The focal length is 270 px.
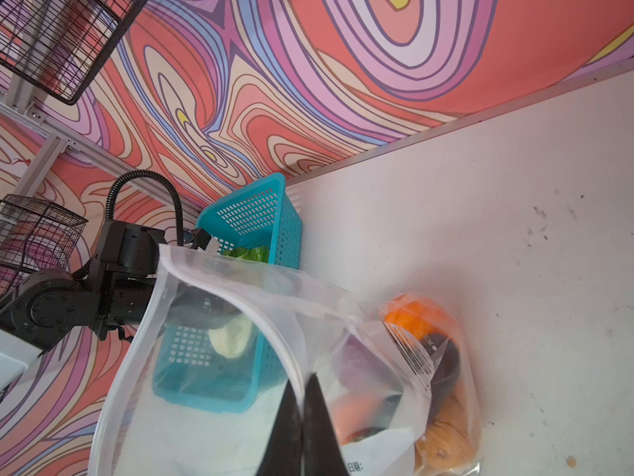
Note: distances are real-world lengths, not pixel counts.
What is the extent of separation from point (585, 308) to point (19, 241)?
36.27 inches

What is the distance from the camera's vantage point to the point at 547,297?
0.950 ft

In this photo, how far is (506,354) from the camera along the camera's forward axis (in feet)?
0.950

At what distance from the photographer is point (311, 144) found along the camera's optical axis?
1.842 feet

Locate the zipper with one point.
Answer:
(226, 284)

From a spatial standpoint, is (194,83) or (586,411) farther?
(194,83)

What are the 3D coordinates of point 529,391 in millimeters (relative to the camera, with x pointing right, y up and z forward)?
(205, -139, 269)

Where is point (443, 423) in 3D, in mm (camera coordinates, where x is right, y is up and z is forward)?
(109, -150, 237)

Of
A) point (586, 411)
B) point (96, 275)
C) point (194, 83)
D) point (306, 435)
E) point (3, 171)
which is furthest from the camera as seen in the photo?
point (3, 171)

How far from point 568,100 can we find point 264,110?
45.1 cm

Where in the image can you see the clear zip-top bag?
(226, 411)

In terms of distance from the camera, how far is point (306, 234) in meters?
0.527

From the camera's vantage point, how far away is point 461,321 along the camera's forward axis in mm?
323

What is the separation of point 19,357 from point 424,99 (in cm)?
59.9

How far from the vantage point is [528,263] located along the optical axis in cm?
31.0

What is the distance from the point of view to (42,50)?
40.9 centimetres

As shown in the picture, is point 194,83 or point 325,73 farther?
point 194,83

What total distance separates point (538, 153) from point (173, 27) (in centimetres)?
54.4

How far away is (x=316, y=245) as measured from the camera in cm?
50.0
